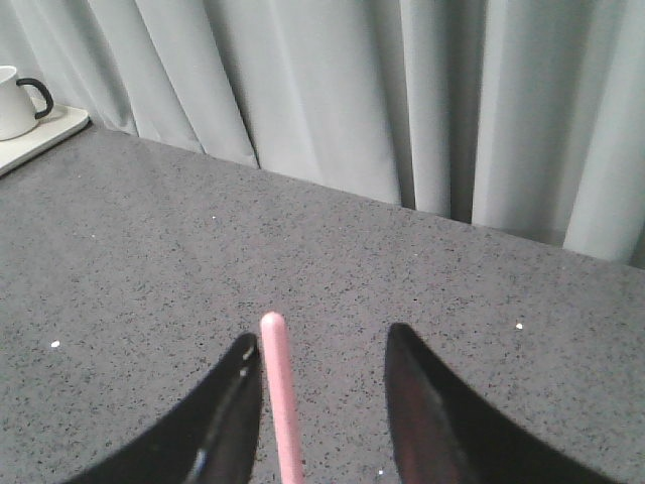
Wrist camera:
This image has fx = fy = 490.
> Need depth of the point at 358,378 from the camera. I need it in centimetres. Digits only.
37.9
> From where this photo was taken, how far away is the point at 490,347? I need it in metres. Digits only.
0.384
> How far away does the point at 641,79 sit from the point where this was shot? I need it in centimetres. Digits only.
33.9
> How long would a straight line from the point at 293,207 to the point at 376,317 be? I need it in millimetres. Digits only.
186
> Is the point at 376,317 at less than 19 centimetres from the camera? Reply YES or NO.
NO
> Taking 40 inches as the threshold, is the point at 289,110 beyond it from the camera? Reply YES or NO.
NO
